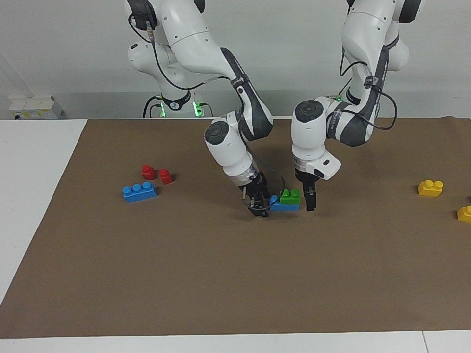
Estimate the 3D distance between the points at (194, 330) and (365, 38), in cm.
85.5
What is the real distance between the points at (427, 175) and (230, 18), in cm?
119.8
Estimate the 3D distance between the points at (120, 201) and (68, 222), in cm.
16.1
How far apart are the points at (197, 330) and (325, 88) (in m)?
1.588
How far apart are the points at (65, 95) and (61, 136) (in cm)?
89.5
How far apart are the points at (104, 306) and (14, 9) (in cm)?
151.3
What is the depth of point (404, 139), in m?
1.181
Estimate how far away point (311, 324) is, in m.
0.796
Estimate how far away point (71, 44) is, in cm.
159.6
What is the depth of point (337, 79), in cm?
186.0
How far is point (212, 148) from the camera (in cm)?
75.1
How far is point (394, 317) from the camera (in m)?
0.806
